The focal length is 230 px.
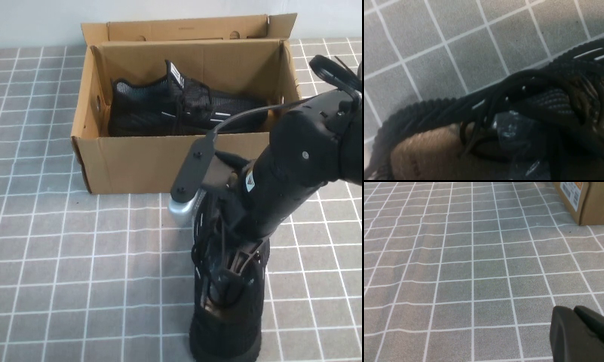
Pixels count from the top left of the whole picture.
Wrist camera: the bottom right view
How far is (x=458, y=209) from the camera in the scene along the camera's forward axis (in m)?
0.459

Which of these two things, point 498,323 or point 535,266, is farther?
point 535,266

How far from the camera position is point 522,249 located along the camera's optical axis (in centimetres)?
34.8

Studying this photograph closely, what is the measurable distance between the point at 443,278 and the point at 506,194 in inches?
10.65

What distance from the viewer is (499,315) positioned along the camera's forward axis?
0.261 metres

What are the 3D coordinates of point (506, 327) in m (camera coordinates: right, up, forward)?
(0.026, -0.055, 0.250)

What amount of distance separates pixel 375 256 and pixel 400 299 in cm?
11.3

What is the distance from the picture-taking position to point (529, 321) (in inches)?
9.96

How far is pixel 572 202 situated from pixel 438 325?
31.1 cm

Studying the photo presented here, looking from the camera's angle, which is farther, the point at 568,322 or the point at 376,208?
the point at 376,208

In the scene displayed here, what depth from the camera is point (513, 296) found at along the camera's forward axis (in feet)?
0.923

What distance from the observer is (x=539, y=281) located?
29.7 centimetres

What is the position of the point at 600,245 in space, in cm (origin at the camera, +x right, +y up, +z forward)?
(17.5, 4.7, 34.2)

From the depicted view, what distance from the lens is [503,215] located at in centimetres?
42.7

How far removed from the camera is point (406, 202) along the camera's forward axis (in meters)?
0.495

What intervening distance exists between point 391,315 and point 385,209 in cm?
29.2

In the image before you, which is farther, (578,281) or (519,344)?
(578,281)
